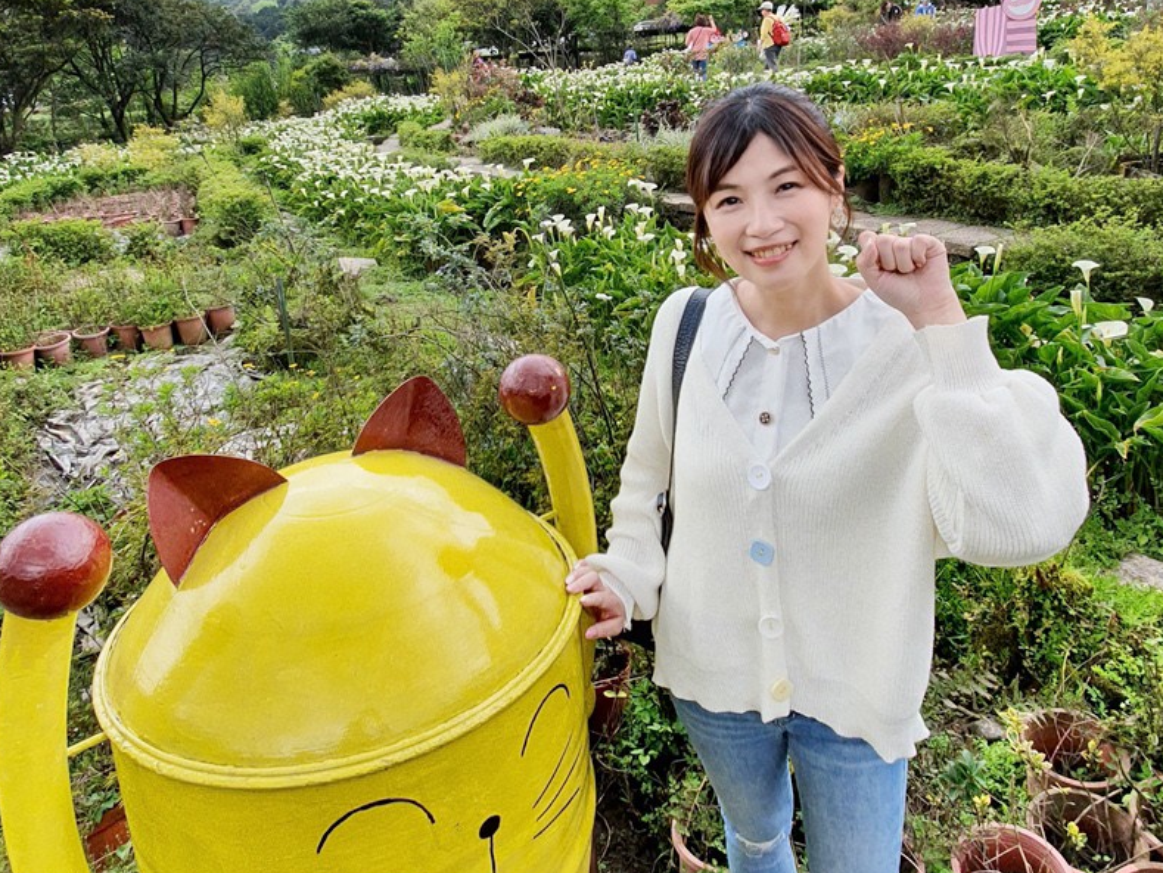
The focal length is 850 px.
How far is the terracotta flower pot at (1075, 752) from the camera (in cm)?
208.4
